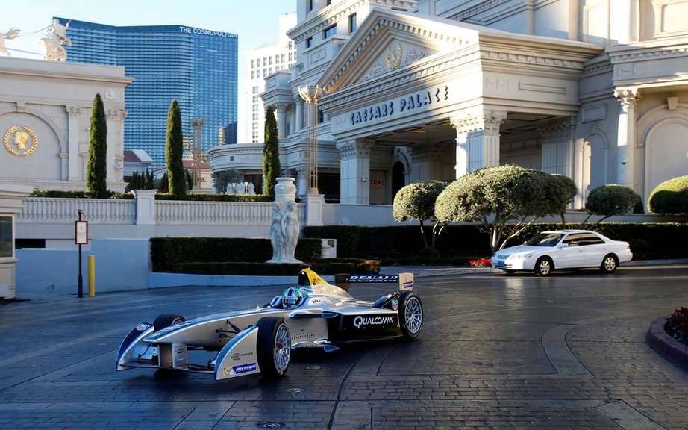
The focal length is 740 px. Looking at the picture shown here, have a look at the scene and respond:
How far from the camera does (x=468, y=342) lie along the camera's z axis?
441 inches

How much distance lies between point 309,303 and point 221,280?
13.3 metres

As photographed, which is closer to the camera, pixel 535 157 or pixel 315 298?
pixel 315 298

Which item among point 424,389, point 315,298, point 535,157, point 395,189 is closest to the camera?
point 424,389

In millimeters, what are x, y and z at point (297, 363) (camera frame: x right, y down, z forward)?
(-623, 1989, 9922)

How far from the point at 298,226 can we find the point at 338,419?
56.3ft

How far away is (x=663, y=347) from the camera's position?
10148 millimetres

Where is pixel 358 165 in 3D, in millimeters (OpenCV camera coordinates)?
(975, -3324, 49750)

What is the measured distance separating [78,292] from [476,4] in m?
38.1

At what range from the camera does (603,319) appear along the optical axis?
44.3 feet

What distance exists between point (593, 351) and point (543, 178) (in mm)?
18933

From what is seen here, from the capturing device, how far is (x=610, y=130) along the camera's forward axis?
3900cm

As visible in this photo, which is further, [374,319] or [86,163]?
[86,163]

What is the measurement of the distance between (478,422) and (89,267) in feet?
54.7

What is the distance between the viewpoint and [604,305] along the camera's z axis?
51.5ft

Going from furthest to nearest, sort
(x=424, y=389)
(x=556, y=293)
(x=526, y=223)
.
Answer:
(x=526, y=223) > (x=556, y=293) > (x=424, y=389)

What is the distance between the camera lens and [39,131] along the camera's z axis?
160 ft

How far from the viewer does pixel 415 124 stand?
1687 inches

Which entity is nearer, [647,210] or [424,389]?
[424,389]

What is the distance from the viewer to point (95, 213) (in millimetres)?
30453

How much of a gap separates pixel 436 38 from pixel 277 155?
10782 millimetres

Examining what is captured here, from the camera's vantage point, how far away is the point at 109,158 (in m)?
50.0

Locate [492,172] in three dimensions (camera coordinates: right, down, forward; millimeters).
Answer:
(5831, -1681, 29094)
